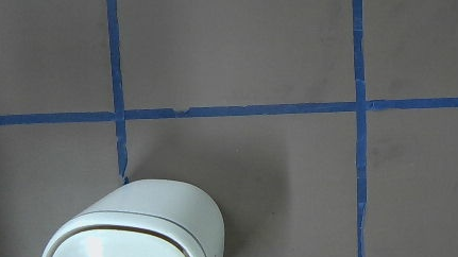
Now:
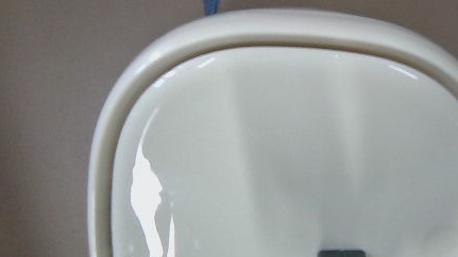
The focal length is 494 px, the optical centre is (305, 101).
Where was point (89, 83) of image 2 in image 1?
[52, 203]
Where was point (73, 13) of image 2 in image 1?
[49, 166]
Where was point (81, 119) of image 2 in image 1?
[44, 222]
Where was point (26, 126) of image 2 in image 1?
[13, 224]
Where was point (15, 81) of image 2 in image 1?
[11, 198]
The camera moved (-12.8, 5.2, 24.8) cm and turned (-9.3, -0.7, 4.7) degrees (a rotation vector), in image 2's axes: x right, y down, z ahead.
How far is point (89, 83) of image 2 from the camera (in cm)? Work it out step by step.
Match in image 1: (52, 203)
Lens distortion: small
Corrected for the turn = (52, 203) rotated by (9.3, 0.7, -4.7) degrees = (71, 141)
Disparity in y = 141 − 83 = 58 px
Pixels from centre = 141 − 101 = 40 px
Depth = (focal length × move down − pixels from centre × move ahead) / disparity = (494 × 5.2 − 40 × 24.8) / 58 = (2568.8 − 992) / 58 = 1576.8 / 58 = 27.2 cm
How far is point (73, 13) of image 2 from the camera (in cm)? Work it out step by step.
Match in image 1: (49, 166)
Lens distortion: small
Corrected for the turn = (49, 166) rotated by (9.3, 0.7, -4.7) degrees = (62, 105)
Disparity in y = 105 − 13 = 92 px
Pixels from centre = 105 − 101 = 4 px
Depth = (focal length × move down − pixels from centre × move ahead) / disparity = (494 × 5.2 − 4 × 24.8) / 92 = (2568.8 − 99.2) / 92 = 2469.6 / 92 = 26.8 cm
